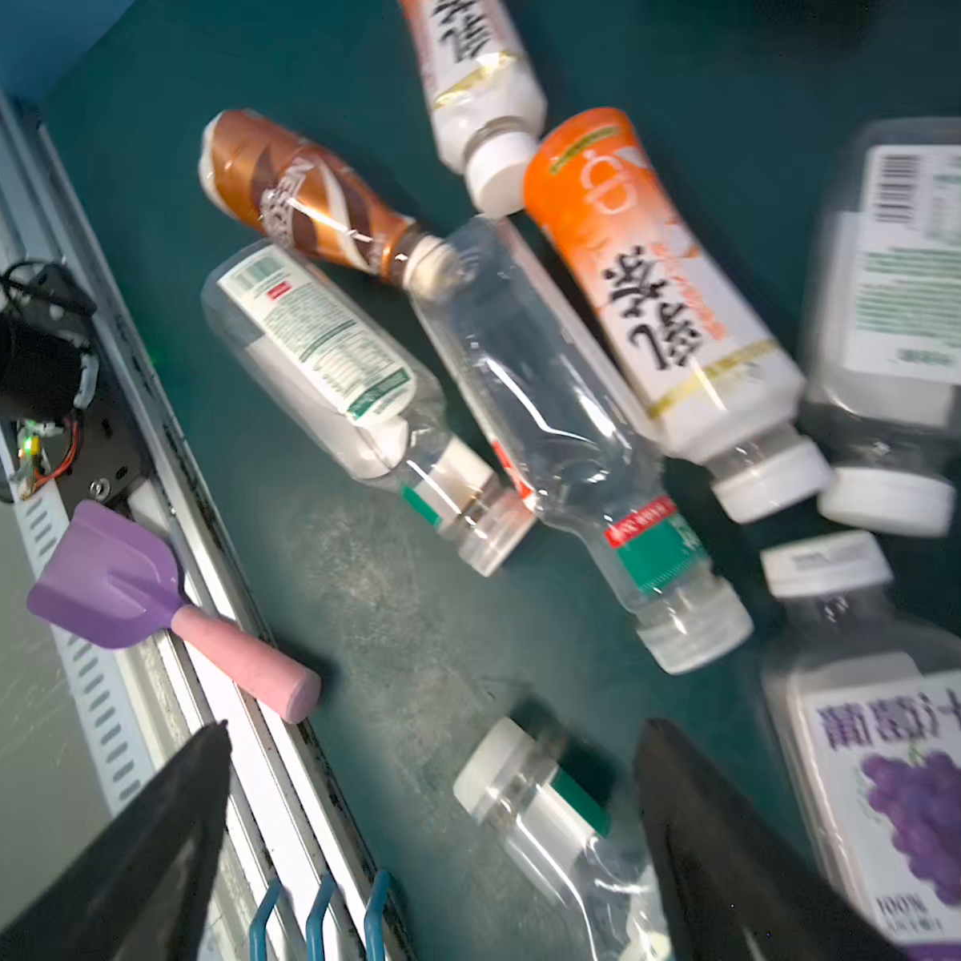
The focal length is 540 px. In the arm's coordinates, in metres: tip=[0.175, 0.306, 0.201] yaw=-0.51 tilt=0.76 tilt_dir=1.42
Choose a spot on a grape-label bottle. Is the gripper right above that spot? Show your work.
Grape-label bottle: at (925, 812)
Spot straight below the gripper: (536, 637)
Error right in the picture ≈ 0.132 m
Error up in the picture ≈ -0.045 m
Picture right, in the arm's axes = (cos(yaw), sin(yaw)) = (cos(-0.51), sin(-0.51)) = (0.873, -0.488)
Picture up, in the arm's axes = (-sin(yaw), cos(yaw)) = (0.488, 0.873)
Move = error right * picture right + error up * picture up = 0.132 * (0.873, -0.488) + (-0.045) * (0.488, 0.873) = (0.093, -0.104) m
New position = tip + move = (0.175, 0.306) + (0.093, -0.104) = (0.268, 0.202) m
Distance to move = sqrt(0.093^2 + (-0.104)^2) = 0.140 m
Lined up (within 0.02 m)? 0.140 >= 0.02, so no
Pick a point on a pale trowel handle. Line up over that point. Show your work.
Pale trowel handle: at (284, 685)
Spot straight below the gripper: (536, 637)
Error right in the picture ≈ -0.126 m
Error up in the picture ≈ -0.022 m
Picture right, in the arm's axes = (cos(yaw), sin(yaw)) = (cos(-0.51), sin(-0.51)) = (0.873, -0.488)
Picture up, in the arm's axes = (-sin(yaw), cos(yaw)) = (0.488, 0.873)
Move = error right * picture right + error up * picture up = -0.126 * (0.873, -0.488) + (-0.022) * (0.488, 0.873) = (-0.121, 0.042) m
New position = tip + move = (0.175, 0.306) + (-0.121, 0.042) = (0.054, 0.348) m
Distance to move = sqrt((-0.121)^2 + 0.042^2) = 0.128 m
Lined up before the move (within 0.02 m)? 0.128 >= 0.02, so no
